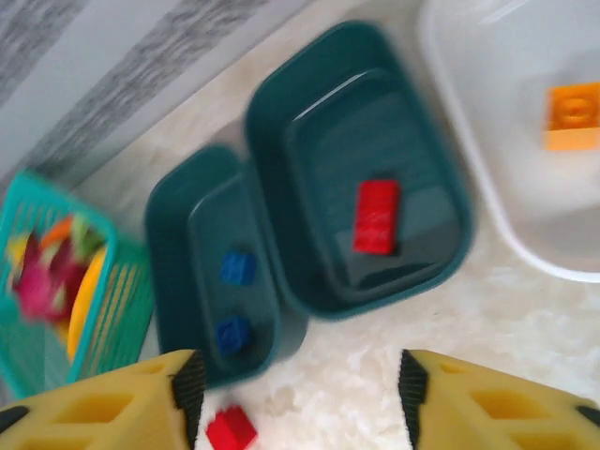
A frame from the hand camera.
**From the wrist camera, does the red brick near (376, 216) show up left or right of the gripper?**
Hmm, right.

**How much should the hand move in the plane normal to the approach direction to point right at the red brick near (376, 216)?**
The sideways and vertical offset from the gripper's axis to the red brick near (376, 216) is 0.067 m to the right and 0.057 m down.

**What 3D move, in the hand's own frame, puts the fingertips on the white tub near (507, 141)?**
0.165 m to the right, 0.009 m up and 0.222 m forward, gripper frame.

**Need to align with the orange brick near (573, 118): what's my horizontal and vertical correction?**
Roughly 0.177 m to the right and 0.034 m up.

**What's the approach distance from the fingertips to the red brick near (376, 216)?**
Approximately 0.226 m.

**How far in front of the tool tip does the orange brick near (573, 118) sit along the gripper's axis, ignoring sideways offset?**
About 0.175 m, forward only.

